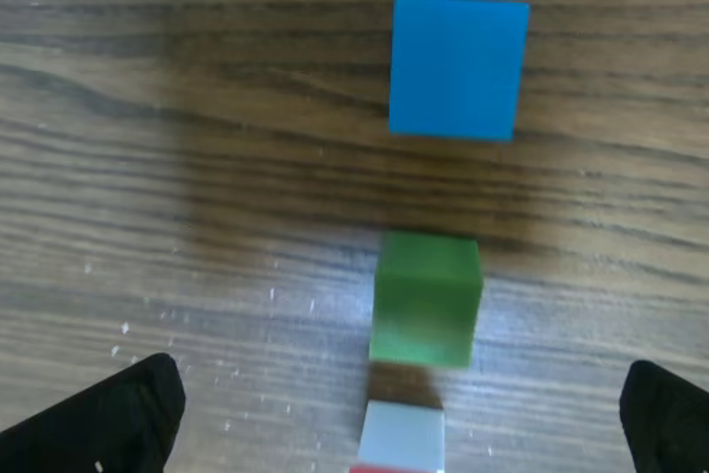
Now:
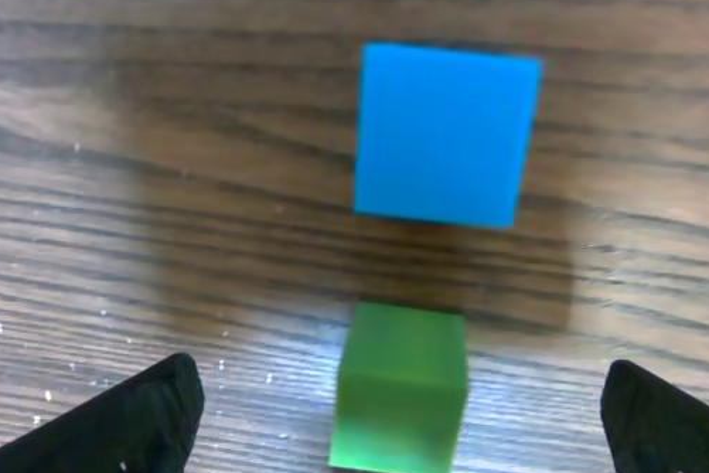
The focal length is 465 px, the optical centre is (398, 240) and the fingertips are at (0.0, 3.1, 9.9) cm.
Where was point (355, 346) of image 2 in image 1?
[389, 257]
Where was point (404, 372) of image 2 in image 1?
[430, 272]
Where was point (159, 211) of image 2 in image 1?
[224, 159]
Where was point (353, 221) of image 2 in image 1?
[382, 160]
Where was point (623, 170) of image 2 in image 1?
[604, 106]
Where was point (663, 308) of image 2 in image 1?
[647, 227]
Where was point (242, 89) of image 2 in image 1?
[292, 52]
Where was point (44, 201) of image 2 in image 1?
[129, 154]
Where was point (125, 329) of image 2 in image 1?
[192, 264]
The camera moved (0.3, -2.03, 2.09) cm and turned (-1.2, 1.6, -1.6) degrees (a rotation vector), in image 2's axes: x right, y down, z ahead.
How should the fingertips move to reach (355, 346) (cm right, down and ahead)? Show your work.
Same point in image 1: (389, 257)
Lens distortion: small
Without the rotation = (389, 257) rotated by (1.2, -1.6, 1.6) degrees = (376, 247)
Parallax in y = 247 - 346 = -99 px
Pixels from centre = 247 - 240 = 7 px
Depth = (focal length * move down - pixels from centre * move ahead) / parallax = (465 * (-2.03) - 7 * 2.09) / (-99) = (-943.95 - 14.63) / (-99) = -958.58 / (-99) = 9.7 cm
Right of the camera = (x - centre x) * depth / focal length = (355 - 398) * 9.7 / 465 = -0.9 cm
Down from the camera = (y - centre y) * depth / focal length = (346 - 240) * 9.7 / 465 = 2.2 cm
From the fingertips = (right, down, depth) - fingertips = (-0.9, 2.2, 9.7) - (0.0, 3.1, 9.9) = (-0.9, -0.9, -0.2) cm
Between the fingers? yes
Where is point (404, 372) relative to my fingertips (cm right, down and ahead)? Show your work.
Same point in image 1: (430, 272)
Lens distortion: small
Without the rotation = (430, 272) rotated by (1.2, -1.6, 1.6) degrees = (416, 263)
Parallax in y = 263 - 372 = -109 px
Pixels from centre = 263 - 240 = 23 px
Depth = (focal length * move down - pixels from centre * move ahead) / parallax = (465 * (-2.03) - 23 * 2.09) / (-109) = (-943.95 - 48.07) / (-109) = -992.02 / (-109) = 9.1 cm
Right of the camera = (x - centre x) * depth / focal length = (404 - 398) * 9.1 / 465 = 0.1 cm
Down from the camera = (y - centre y) * depth / focal length = (372 - 240) * 9.1 / 465 = 2.6 cm
From the fingertips = (right, down, depth) - fingertips = (0.1, 2.6, 9.1) - (0.0, 3.1, 9.9) = (0.1, -0.5, -0.8) cm
Between the fingers? yes
